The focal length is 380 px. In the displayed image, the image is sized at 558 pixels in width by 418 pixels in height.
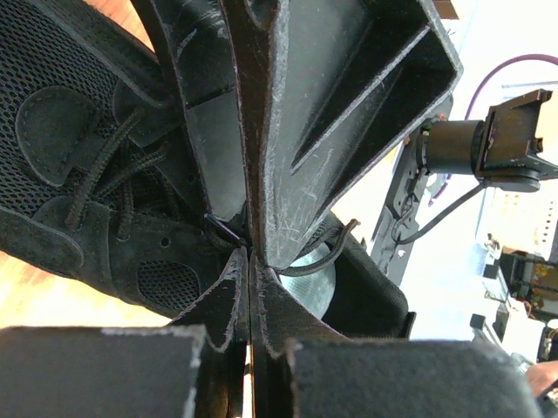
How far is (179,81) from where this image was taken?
112mm

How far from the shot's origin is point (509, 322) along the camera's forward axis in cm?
96.1

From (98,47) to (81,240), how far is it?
0.204 ft

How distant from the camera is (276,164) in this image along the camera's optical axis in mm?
100

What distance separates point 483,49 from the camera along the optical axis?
0.613 m

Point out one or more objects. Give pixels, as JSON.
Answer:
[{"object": "thin lace", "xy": [225, 233]}]

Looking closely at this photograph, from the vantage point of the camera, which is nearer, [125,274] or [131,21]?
[125,274]

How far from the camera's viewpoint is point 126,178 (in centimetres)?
11.6

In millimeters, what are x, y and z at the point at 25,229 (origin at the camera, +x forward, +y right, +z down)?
(106, -75, 6)

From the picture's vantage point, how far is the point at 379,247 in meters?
0.431

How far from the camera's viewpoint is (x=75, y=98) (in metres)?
0.107

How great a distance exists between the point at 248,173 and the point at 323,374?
0.075 meters

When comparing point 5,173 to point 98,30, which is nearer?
point 5,173

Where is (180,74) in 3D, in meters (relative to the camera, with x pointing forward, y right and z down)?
(0.112, -0.030, -0.040)

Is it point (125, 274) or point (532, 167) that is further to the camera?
point (532, 167)

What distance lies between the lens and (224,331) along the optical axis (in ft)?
0.237

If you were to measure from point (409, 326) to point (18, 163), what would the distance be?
0.635ft

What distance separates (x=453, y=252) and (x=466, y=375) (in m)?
0.665
